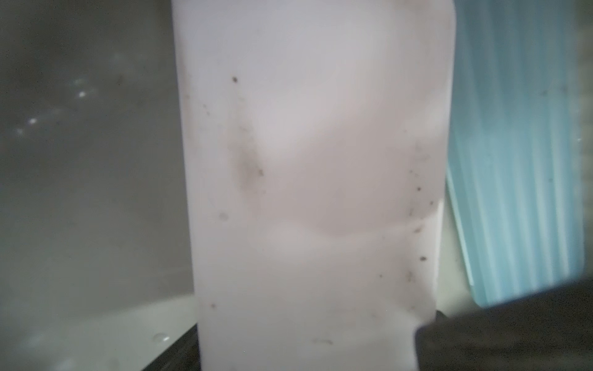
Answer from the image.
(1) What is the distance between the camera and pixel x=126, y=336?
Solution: 11.1 cm
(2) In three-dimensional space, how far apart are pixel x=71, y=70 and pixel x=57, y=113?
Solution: 1.7 cm
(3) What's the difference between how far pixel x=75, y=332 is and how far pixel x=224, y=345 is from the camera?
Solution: 3.6 cm
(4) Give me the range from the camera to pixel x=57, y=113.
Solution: 8.4 cm
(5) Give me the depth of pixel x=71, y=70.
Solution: 8.1 cm
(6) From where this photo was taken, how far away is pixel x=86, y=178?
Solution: 9.2 cm
